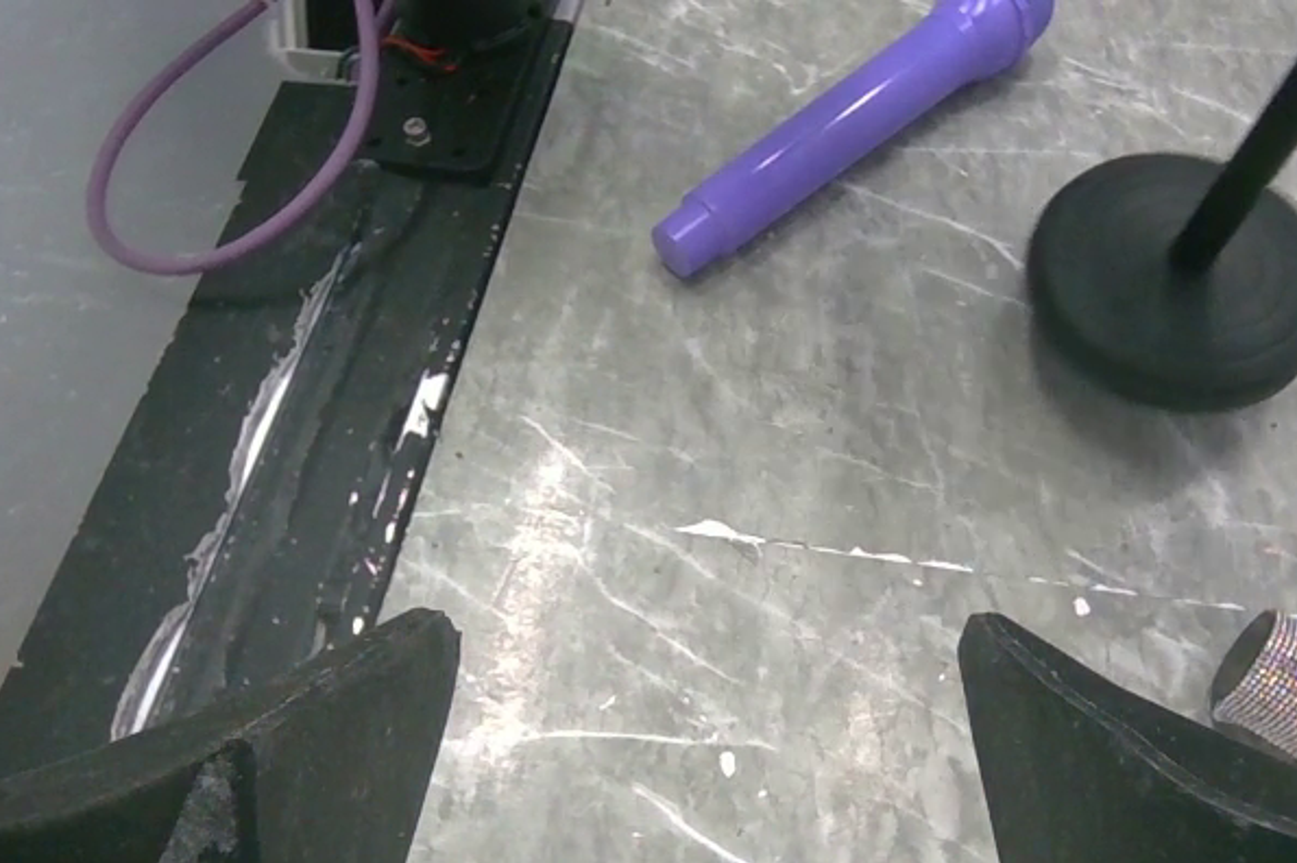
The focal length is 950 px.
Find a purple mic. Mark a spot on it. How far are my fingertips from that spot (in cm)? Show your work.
Where the fingertips would meet: pixel (699, 637), depth ≈ 14.9 cm
Purple mic: pixel (851, 114), depth ≈ 41.7 cm
Ahead = object depth - fingertip depth = 41.7 - 14.9 = 26.8 cm
Right of the fingertips ≈ 5.6 cm
Down from the fingertips ≈ -19.7 cm
Distance = √(ahead² + right² + down²) = √(26.8² + 5.6² + (-19.7)²) = 33.7 cm
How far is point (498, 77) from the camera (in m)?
0.454
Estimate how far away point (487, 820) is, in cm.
31.4
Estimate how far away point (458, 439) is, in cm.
37.7
